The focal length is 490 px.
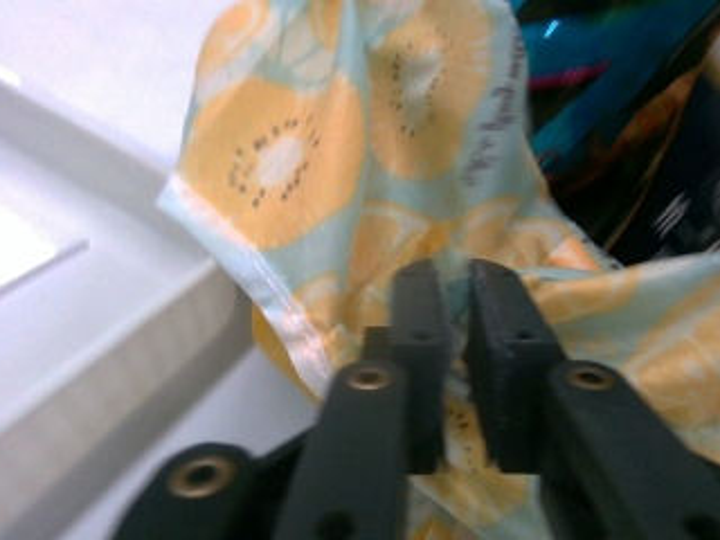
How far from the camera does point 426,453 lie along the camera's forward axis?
76 millimetres

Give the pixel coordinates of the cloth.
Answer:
[457,415]

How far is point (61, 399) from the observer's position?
0.12 metres

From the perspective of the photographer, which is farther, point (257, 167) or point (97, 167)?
point (97, 167)

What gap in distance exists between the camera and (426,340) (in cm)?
7.4

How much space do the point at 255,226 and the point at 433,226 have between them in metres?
0.04

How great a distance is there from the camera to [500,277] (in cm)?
8.9

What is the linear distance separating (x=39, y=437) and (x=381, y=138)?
108mm

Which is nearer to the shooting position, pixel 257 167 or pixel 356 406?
pixel 356 406

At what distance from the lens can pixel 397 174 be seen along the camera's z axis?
97 mm

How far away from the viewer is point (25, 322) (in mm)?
174

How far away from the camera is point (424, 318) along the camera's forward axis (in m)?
0.08

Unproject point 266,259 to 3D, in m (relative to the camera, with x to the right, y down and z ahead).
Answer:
(-0.017, -0.002, 0.092)

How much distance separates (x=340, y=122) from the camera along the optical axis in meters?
0.09

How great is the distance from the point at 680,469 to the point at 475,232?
5.9 cm

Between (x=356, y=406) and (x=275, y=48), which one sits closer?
(x=356, y=406)

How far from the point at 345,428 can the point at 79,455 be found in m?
0.12

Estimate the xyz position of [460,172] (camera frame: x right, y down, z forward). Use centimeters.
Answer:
(2.0, -2.0, 9.7)
